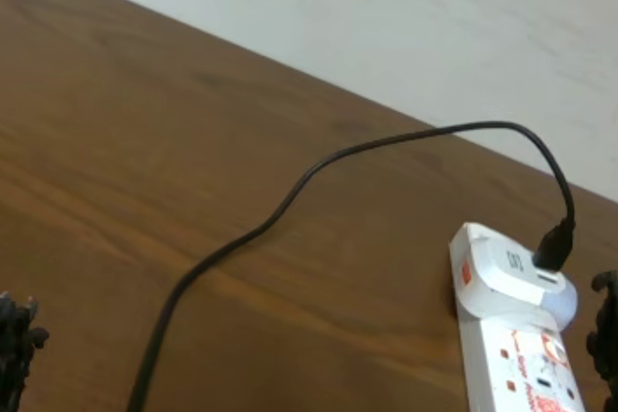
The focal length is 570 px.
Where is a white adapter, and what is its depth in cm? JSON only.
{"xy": [519, 298], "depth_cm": 33.5}
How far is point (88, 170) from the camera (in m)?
0.369
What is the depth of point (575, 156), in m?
0.617
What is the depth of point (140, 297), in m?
0.300
